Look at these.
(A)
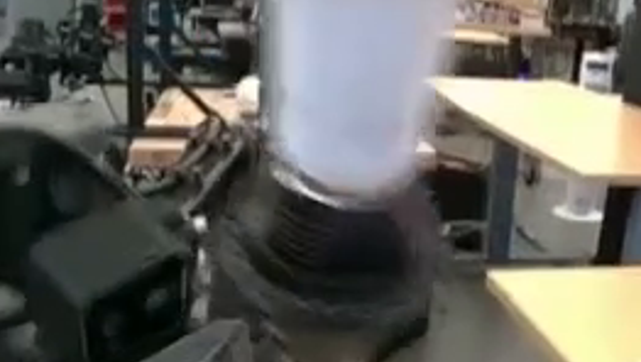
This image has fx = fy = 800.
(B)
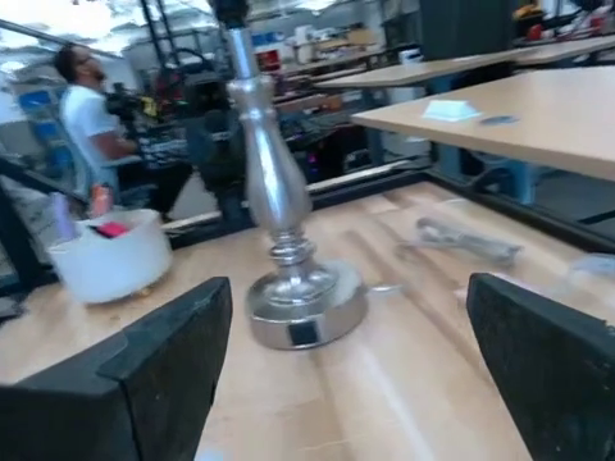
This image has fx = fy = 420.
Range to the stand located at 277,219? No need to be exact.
15 in
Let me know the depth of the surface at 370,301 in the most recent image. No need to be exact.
18 in
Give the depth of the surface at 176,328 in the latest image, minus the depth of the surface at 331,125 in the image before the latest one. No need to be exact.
-3 in
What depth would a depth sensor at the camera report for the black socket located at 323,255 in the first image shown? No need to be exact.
7 in
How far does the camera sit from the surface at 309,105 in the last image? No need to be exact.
83 in
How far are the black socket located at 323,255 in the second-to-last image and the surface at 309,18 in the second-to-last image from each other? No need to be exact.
2 in
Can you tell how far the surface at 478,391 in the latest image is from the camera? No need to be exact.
12 in
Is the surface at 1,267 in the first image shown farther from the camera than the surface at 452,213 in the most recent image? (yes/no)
no
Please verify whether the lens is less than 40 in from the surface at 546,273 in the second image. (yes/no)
yes
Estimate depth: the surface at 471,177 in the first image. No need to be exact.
134 in
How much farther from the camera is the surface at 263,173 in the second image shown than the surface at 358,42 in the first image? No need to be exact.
9 in
